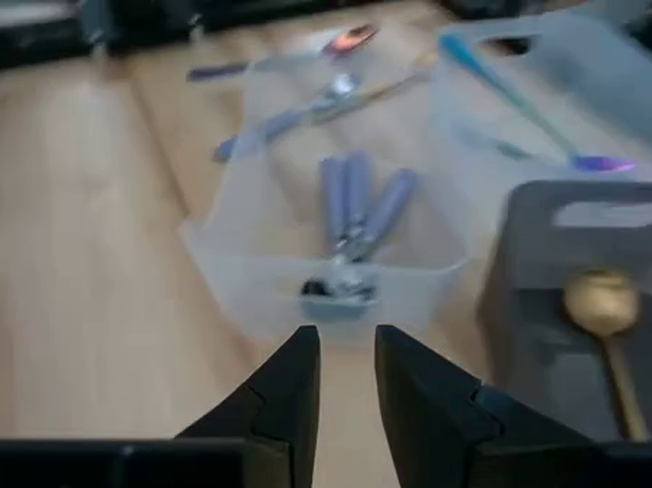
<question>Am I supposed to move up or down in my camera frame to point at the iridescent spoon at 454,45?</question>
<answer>Up.</answer>
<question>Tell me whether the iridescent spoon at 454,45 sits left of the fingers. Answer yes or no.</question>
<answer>No.</answer>
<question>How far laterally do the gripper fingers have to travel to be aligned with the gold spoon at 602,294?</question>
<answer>Right 16.3 centimeters.</answer>
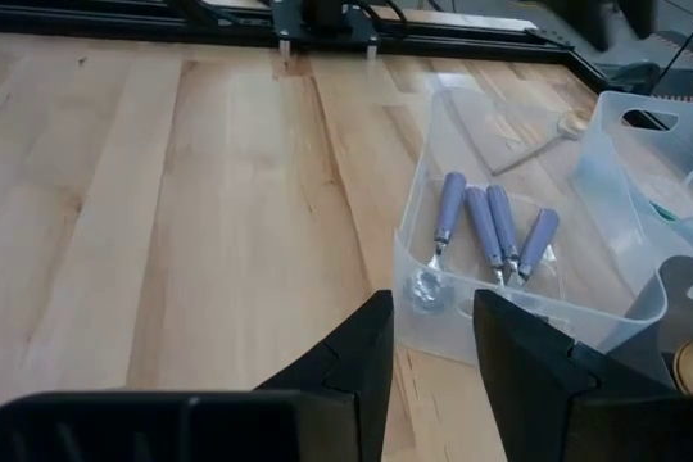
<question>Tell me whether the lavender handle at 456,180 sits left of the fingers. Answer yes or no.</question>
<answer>No.</answer>
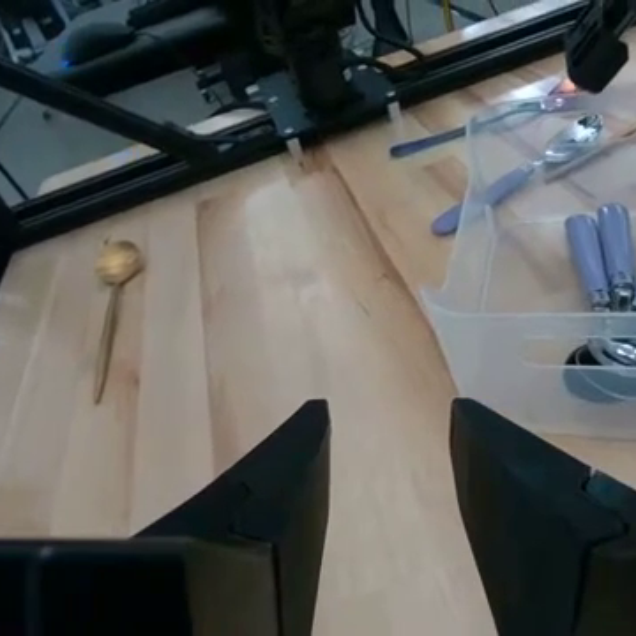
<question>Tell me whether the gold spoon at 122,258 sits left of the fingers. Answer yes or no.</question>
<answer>Yes.</answer>
